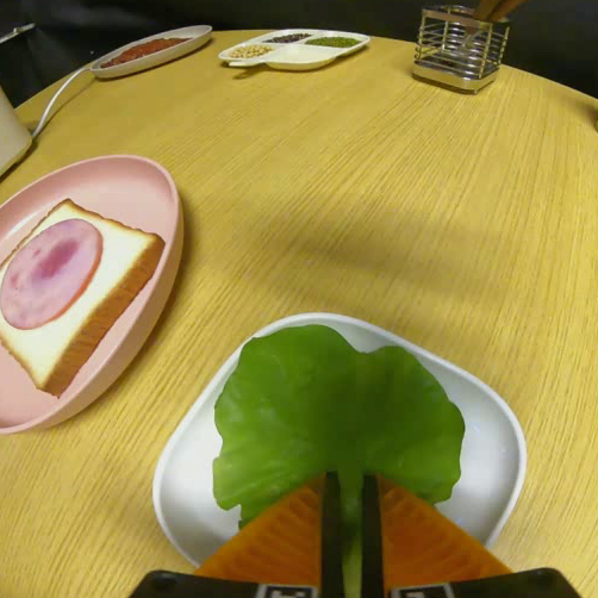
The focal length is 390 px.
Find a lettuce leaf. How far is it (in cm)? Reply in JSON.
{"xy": [329, 411], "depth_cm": 15.5}
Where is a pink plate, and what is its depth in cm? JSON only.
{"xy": [122, 187], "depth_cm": 23.2}
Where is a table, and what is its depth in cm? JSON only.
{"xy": [417, 245], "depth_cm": 22.4}
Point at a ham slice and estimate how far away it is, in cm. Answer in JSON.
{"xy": [53, 271], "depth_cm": 18.2}
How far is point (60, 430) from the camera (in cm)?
17.2
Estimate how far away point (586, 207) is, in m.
0.245
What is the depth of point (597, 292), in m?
0.211
